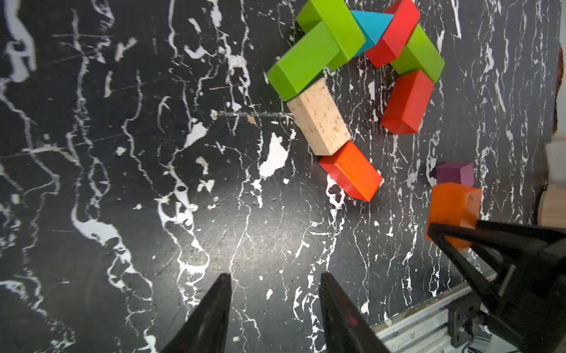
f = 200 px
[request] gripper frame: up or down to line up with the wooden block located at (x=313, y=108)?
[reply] up
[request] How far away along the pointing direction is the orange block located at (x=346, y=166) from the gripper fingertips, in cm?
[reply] 11.0 centimeters
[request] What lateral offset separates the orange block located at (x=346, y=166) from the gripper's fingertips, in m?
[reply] right: 0.067 meters
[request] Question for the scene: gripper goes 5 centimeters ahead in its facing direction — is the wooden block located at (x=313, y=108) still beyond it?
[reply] yes
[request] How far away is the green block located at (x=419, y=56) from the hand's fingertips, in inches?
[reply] 10.1 inches
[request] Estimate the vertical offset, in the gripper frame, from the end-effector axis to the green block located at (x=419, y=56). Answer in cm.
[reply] up: 9.7 centimeters
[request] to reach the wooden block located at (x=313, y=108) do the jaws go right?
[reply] yes
